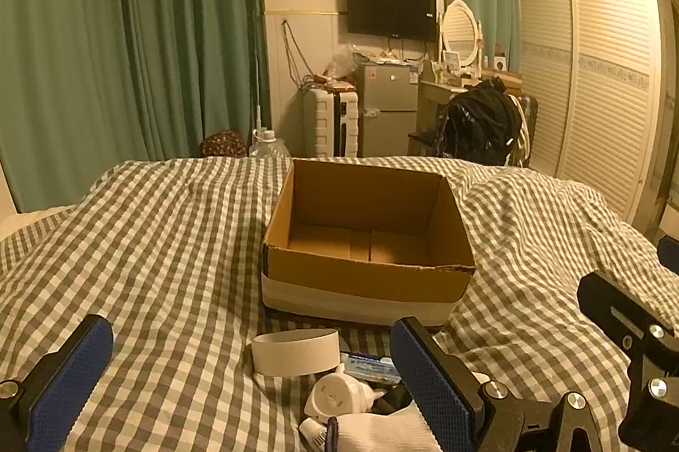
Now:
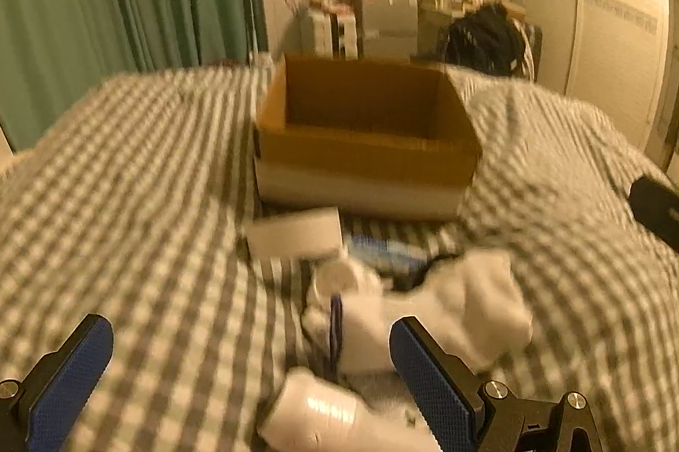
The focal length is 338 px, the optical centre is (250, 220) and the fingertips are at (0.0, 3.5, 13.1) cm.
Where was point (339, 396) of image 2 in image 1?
out of view
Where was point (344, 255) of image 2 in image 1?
[341, 370]
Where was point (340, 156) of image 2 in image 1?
[341, 275]
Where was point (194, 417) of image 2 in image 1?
out of view
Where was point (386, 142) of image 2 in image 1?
[384, 261]
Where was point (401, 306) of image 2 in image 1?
[389, 425]
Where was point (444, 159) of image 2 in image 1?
[438, 278]
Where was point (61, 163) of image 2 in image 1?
[74, 259]
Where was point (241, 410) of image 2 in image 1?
out of view
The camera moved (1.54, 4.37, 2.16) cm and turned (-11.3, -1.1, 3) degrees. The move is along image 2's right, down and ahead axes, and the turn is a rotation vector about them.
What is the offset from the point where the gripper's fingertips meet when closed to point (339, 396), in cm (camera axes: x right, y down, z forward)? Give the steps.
Same point in image 1: out of view, so can't triangulate
Depth by eye ≈ 14.9 cm
Right of the camera ≈ 4.5 cm
Down from the camera ≈ 8.8 cm
Offset = (right, down, depth) - fingertips = (4.5, 8.8, 14.9) - (0.0, 3.5, 13.1) = (4.5, 5.3, 1.8) cm
Between the fingers? no
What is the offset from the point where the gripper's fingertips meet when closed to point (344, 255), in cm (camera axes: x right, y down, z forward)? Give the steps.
Same point in image 1: (341, 370)
Lens distortion: too large to triangulate
Depth by eye ≈ 24.5 cm
Right of the camera ≈ 7.1 cm
Down from the camera ≈ 2.7 cm
Offset = (right, down, depth) - fingertips = (7.1, 2.7, 24.5) - (0.0, 3.5, 13.1) = (7.1, -0.8, 11.4) cm
Between the fingers? no
